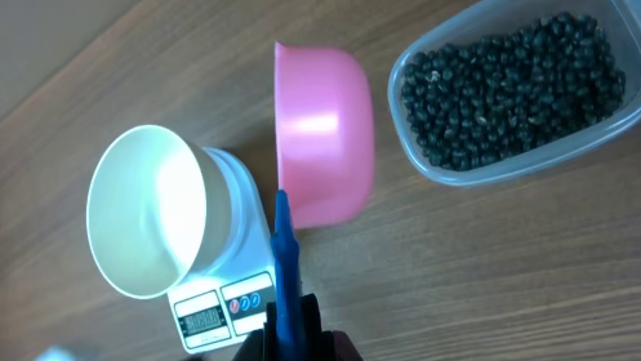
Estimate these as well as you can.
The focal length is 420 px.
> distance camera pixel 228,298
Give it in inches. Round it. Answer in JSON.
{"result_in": 17}
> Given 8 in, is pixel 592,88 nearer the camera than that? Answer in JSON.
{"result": false}
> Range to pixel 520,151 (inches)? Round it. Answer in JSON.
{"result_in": 12}
